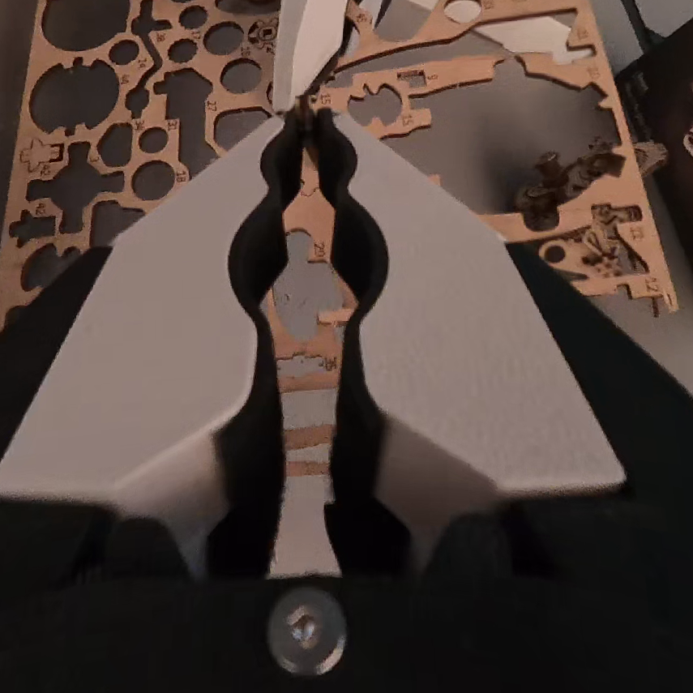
What's farther from the viewpoint: pixel [140, 444] or pixel [60, 231]? pixel [60, 231]
Looking at this photo, what's the depth of pixel [608, 323]? No need to be exact. 9cm
Please estimate how far pixel [549, 412] lies from pixel [60, 231]. No need to be exact. 16cm
What's the distance from my viewpoint to pixel [549, 412]? No need to be exact. 8cm
I want to know how far pixel [509, 322] is from the camera. No need to be exact. 9cm
